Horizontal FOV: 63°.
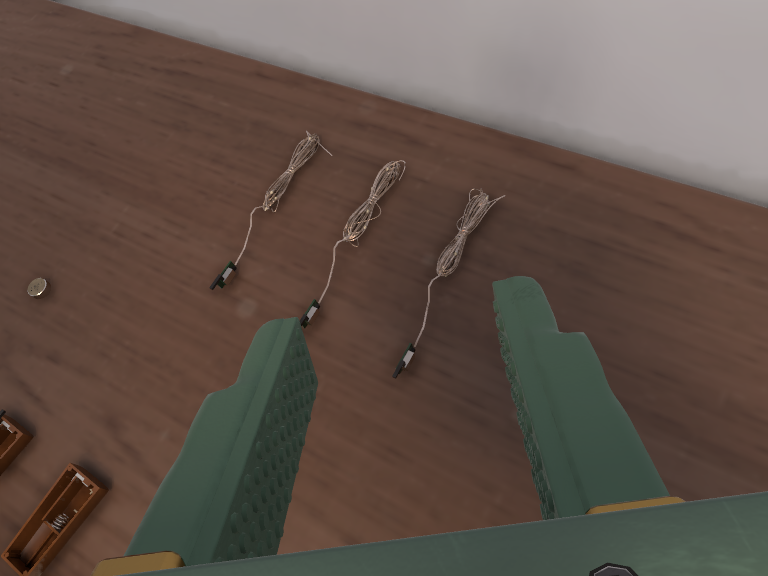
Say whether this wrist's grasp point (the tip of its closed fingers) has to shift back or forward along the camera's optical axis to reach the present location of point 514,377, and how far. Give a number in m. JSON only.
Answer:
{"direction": "back", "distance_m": 0.031}

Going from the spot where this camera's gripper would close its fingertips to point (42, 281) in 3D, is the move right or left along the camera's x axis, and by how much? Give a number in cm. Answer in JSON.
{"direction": "left", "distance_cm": 19.8}

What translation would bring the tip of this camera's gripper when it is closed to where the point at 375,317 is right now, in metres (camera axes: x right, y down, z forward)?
(-0.008, 0.003, 0.156)

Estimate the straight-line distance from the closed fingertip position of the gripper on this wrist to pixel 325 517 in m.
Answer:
0.149

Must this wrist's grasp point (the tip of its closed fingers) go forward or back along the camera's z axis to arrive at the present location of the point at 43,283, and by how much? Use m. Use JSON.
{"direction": "forward", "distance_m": 0.200}

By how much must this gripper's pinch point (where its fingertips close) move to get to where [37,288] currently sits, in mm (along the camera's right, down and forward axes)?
(-200, -11, 199)

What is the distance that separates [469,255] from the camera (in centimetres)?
31.4

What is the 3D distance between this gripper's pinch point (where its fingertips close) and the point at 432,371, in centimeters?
14.1

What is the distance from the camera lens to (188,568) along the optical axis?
2.63 inches

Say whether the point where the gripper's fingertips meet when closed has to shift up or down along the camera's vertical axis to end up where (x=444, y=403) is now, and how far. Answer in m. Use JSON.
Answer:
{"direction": "down", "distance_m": 0.041}

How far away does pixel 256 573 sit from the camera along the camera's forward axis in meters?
0.064

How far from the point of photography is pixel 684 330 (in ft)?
0.905

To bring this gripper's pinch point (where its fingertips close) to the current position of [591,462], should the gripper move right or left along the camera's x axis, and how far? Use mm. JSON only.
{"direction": "right", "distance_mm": 24}

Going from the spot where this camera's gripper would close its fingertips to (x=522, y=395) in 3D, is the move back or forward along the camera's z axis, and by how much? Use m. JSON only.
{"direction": "back", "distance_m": 0.046}

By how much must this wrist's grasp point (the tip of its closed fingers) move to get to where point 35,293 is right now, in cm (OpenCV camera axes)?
(-20.0, -0.8, 19.8)

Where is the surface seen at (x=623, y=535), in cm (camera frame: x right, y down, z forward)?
(2.3, 2.3, 5.9)

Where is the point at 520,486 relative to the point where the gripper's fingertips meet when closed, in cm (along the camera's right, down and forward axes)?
(5.3, 7.2, 10.7)
